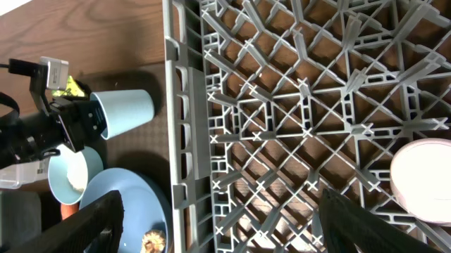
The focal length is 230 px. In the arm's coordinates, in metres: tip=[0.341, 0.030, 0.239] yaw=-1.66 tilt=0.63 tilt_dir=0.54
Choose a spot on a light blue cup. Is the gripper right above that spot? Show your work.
Light blue cup: pixel (127, 105)
Where the gripper would land: (292, 161)
Error right in the picture ≈ -0.243 m
Error up in the picture ≈ 0.084 m
Picture right, in the arm's axes = (cos(yaw), sin(yaw)) = (cos(-1.66), sin(-1.66)) = (-0.089, -0.996)
Picture up, in the arm's axes = (-sin(yaw), cos(yaw)) = (0.996, -0.089)
Move = error right * picture right + error up * picture up = -0.243 * (-0.089, -0.996) + 0.084 * (0.996, -0.089) = (0.105, 0.235) m
Goal = tip + move = (0.341, 0.030) + (0.105, 0.235) = (0.446, 0.265) m
Distance to move = sqrt(0.105^2 + 0.235^2) = 0.257 m
Lined up (within 0.02 m)? 0.257 >= 0.02, so no
